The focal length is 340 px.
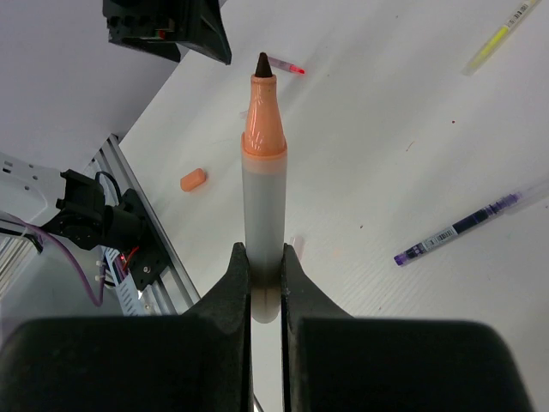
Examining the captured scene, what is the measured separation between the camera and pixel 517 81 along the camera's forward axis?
1.010ft

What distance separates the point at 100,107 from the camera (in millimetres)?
702

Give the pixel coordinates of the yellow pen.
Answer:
(504, 37)

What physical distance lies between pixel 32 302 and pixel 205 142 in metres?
0.512

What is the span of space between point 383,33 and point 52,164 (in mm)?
695

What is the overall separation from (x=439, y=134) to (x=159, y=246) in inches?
15.77

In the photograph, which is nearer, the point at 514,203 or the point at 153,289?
the point at 514,203

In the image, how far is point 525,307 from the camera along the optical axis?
0.252 m

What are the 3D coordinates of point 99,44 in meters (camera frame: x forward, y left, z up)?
(0.634, 0.332, 0.310)

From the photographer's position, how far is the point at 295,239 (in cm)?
38.6

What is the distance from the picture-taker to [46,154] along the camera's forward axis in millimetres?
700

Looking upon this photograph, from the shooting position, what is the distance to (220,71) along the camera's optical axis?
585mm

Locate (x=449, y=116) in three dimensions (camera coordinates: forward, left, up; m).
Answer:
(0.333, -0.176, 0.090)

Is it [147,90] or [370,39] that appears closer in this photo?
[370,39]

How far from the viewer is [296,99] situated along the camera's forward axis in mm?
460

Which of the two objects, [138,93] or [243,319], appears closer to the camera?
[243,319]

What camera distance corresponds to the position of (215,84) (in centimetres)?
58.0

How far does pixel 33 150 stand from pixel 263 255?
29.83 inches
